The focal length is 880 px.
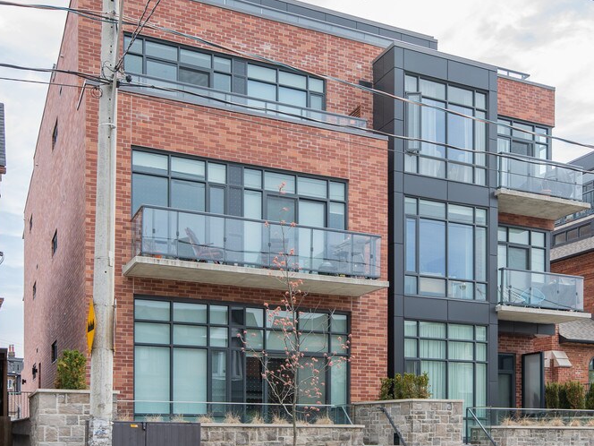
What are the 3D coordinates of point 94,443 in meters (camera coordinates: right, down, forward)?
(-2.69, 2.93, 11.69)

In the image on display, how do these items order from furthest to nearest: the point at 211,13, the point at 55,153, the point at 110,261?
the point at 55,153 > the point at 211,13 > the point at 110,261

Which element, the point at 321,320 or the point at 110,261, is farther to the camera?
the point at 321,320

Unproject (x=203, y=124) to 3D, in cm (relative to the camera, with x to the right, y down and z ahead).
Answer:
(-211, -223, 2005)

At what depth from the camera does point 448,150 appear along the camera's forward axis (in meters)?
23.2

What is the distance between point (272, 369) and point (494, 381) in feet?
21.4

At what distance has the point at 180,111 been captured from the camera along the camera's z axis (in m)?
19.8

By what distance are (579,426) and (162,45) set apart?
1324cm

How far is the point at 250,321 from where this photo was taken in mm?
20065

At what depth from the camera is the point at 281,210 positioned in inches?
815

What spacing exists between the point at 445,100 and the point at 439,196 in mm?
2572

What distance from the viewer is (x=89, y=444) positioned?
11.7 m

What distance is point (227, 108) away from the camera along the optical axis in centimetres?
2051

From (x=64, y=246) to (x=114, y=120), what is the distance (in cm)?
1043

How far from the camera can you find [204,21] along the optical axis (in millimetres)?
21465

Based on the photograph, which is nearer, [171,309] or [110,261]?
[110,261]

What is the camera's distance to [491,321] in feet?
76.2

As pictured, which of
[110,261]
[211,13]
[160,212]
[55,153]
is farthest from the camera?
[55,153]

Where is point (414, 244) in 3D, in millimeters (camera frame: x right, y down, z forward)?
(3033, 542, 22529)

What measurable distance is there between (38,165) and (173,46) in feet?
37.3

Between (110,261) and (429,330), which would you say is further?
(429,330)

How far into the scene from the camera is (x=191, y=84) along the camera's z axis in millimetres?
20611

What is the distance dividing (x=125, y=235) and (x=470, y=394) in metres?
10.0
